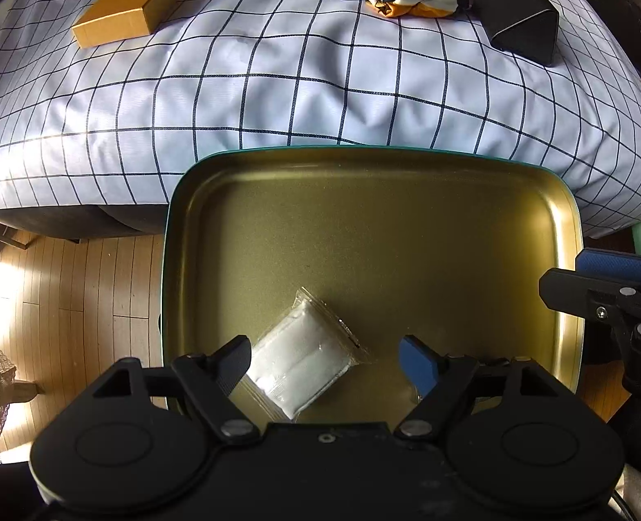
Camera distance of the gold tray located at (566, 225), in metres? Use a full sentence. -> Along the camera's viewing axis, the gold tray located at (566, 225) is 0.186 m out.
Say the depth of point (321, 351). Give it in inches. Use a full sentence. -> Looking through the camera, point (321, 351) is about 6.9 in away.
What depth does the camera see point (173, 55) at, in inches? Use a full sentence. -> The distance between the lens and point (173, 55) is 6.9 in.
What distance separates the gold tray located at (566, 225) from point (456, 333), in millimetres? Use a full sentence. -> The segment joining the gold tray located at (566, 225) and point (456, 333) has a length of 129 mm.
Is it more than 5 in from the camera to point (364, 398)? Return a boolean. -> True
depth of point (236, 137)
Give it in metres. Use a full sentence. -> From the lens, point (236, 137) is about 0.196 m away.
